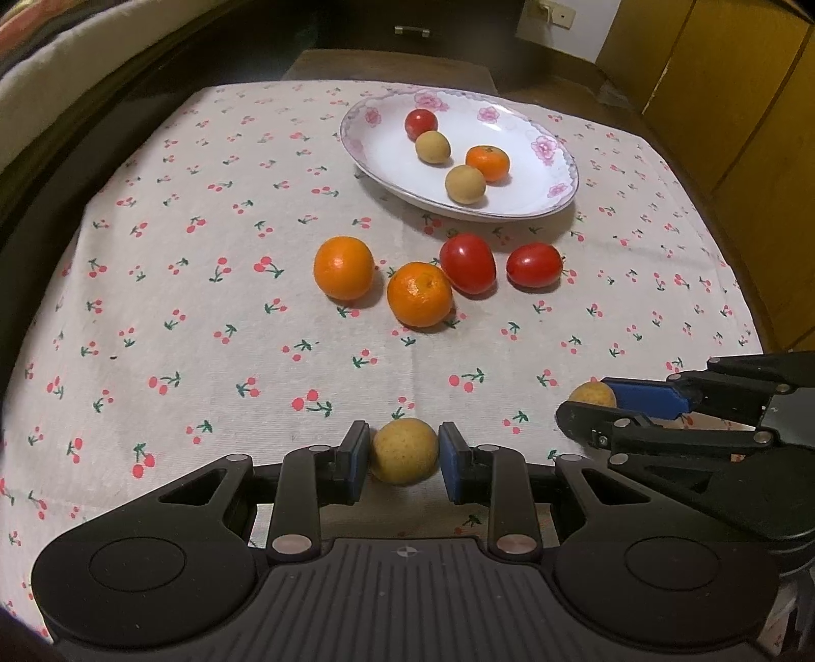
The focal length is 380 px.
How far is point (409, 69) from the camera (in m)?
0.415
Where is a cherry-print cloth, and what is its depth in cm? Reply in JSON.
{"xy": [185, 338], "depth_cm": 18.5}
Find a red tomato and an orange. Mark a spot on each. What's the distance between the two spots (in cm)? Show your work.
Red tomato: at (468, 263), depth ~ 20.9 cm
Orange: at (420, 295), depth ~ 19.1 cm
Gap in the image plane ~ 3.5 cm
Depth gap = 20.9 - 19.1 = 1.8 cm
Distance = sqrt(gap in the image plane**2 + depth gap**2) = sqrt(3.5**2 + 1.8**2) = 3.9 cm
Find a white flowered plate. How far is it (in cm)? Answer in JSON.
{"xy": [541, 182], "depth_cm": 27.6}
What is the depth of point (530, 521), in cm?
6.8
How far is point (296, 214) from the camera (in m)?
0.238
